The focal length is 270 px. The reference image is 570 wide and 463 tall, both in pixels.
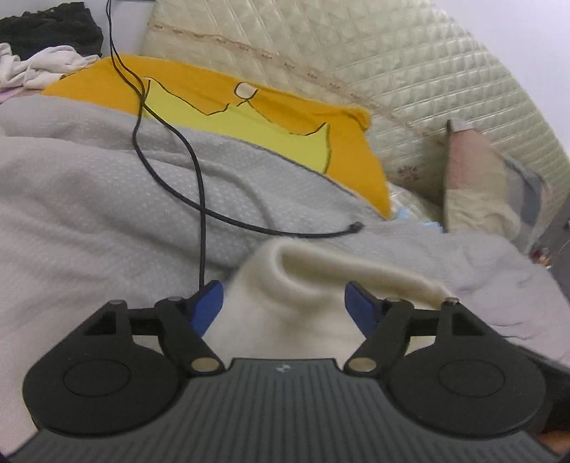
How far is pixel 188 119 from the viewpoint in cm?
29.4

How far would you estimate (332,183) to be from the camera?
0.30 m

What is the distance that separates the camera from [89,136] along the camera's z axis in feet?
0.59

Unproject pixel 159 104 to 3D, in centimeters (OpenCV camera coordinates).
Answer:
(-16.6, -15.5, 29.1)

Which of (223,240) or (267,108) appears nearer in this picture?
(223,240)

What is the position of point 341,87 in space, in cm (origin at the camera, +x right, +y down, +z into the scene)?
(12.5, -32.0, 55.8)

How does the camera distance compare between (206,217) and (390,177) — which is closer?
(206,217)

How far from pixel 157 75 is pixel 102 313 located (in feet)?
1.41

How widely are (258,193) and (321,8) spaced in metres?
0.53

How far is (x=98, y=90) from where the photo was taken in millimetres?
262

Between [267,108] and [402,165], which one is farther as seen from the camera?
[402,165]

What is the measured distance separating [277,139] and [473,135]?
536mm

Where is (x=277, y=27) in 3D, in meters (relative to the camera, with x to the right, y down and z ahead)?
(-0.022, -0.437, 0.475)

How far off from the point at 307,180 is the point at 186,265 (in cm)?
15.8

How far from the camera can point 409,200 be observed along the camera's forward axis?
63.2 centimetres

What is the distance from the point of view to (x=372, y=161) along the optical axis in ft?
1.42

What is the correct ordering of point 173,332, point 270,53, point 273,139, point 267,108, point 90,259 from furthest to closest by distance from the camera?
point 270,53 > point 267,108 > point 273,139 > point 90,259 > point 173,332

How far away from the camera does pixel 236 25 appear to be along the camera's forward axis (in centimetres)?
46.5

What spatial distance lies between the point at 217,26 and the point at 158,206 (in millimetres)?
524

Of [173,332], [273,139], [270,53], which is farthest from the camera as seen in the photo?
[270,53]

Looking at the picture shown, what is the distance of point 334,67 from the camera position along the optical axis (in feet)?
1.74

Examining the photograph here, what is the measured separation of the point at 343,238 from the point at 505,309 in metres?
0.35

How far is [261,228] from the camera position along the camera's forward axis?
19.3 cm
